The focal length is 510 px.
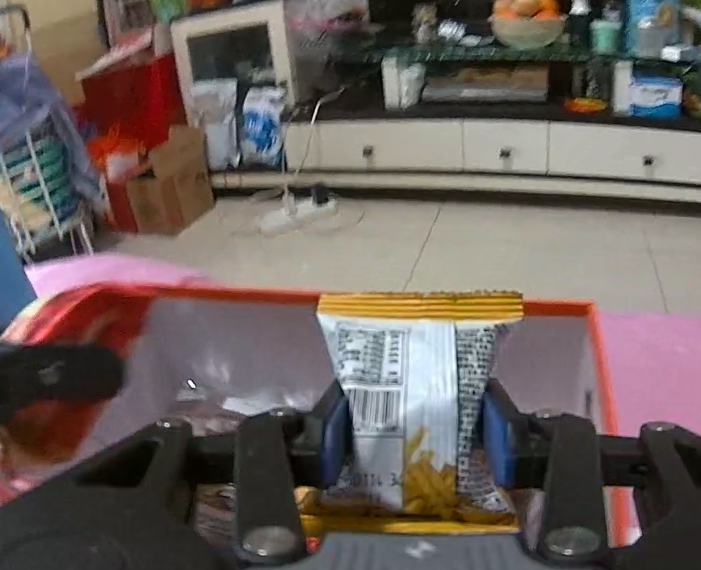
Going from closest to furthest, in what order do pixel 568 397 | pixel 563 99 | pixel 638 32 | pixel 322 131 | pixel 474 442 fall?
pixel 474 442 → pixel 568 397 → pixel 638 32 → pixel 563 99 → pixel 322 131

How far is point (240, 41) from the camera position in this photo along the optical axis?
1.586 m

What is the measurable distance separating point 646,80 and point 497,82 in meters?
0.425

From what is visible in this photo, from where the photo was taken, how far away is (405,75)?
1.397 m

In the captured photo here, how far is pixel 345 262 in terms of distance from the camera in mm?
1310

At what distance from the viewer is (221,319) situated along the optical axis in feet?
0.997

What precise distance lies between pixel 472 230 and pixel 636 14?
2.530 ft

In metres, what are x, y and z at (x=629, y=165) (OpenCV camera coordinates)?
(0.751, -0.325, 1.229)

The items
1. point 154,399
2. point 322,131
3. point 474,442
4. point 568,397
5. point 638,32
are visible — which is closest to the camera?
point 474,442

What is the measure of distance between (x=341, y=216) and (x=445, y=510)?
142.5 cm

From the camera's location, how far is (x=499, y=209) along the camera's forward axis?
1.426 meters

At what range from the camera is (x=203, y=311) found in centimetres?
30.5

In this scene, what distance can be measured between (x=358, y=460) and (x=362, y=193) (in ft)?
5.002

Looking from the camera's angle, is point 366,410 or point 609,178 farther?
point 609,178

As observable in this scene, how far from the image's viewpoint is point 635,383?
0.308 m

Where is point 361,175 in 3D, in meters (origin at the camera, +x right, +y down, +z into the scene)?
(0.031, -0.328, 1.531)

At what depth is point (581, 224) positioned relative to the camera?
1292 mm

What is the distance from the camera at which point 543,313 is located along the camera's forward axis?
24.0 centimetres

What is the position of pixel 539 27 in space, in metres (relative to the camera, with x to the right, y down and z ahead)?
(0.495, -0.701, 1.204)

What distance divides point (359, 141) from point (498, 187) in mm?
428

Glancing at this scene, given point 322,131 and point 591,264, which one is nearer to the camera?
point 591,264

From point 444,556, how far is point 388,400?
0.066m
